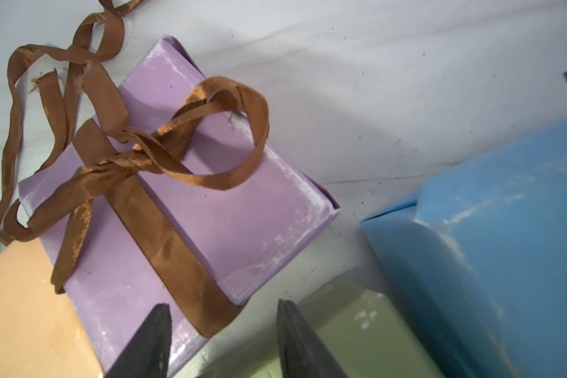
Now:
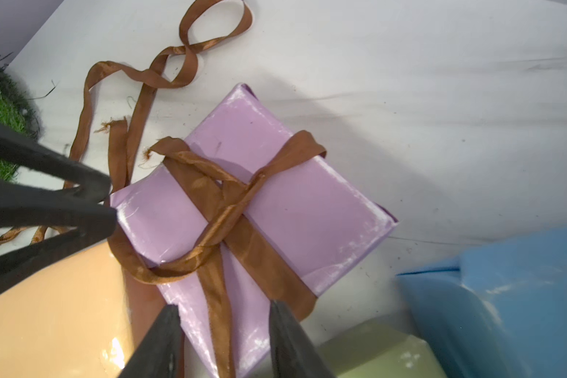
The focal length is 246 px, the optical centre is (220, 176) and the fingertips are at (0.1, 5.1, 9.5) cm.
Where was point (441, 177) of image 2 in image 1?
[402, 101]
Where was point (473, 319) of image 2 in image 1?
[433, 259]
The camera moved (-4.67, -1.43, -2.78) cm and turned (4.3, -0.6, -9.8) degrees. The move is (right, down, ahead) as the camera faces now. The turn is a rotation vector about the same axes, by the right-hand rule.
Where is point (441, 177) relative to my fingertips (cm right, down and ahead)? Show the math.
Match in image 1: (402, 101)
Lens distortion: small
With the camera's turn undone = (402, 101) rotated by (-4.3, 0.6, 9.8) degrees = (412, 152)
Shift in x = 412 − 441 = -29 px
Pixels from centre = 412 − 220 = 192 px
Depth = (focal length × move right − pixels from centre × move ahead) ÷ shift = (246 × (-4.67) − 192 × (-2.78)) ÷ (-29) = (-1148.82 − (-533.76)) ÷ (-29) = -615.06 ÷ (-29) = 21.2 cm
Right of the camera = (x − centre x) × depth ÷ focal length = (441 − 220) × 21.2 ÷ 246 = 19.0 cm
Down from the camera = (y − centre y) × depth ÷ focal length = (177 − 176) × 21.2 ÷ 246 = 0.1 cm
From the fingertips = (right, down, depth) − fingertips = (19.0, 0.1, 21.2) − (0.1, 5.1, 9.5) = (18.9, -5.0, 11.7) cm
Would closing now pinch that exact spot? no
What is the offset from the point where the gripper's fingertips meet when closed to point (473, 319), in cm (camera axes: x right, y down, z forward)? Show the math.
Match in image 1: (433, 259)
Lens distortion: small
With the camera's turn undone = (433, 259) rotated by (-4.3, 0.6, 9.8) degrees = (425, 318)
Shift in x = 425 − 473 = -48 px
Pixels from centre = 425 − 220 = 205 px
Depth = (focal length × move right − pixels from centre × move ahead) ÷ shift = (246 × (-4.67) − 205 × (-2.78)) ÷ (-48) = (-1148.82 − (-569.9)) ÷ (-48) = -578.92 ÷ (-48) = 12.1 cm
Right of the camera ≈ 12.5 cm
Down from the camera ≈ 6.6 cm
From the fingertips = (right, down, depth) − fingertips = (12.5, 6.6, 12.1) − (0.1, 5.1, 9.5) = (12.4, 1.5, 2.6) cm
Would closing now pinch that exact spot? no
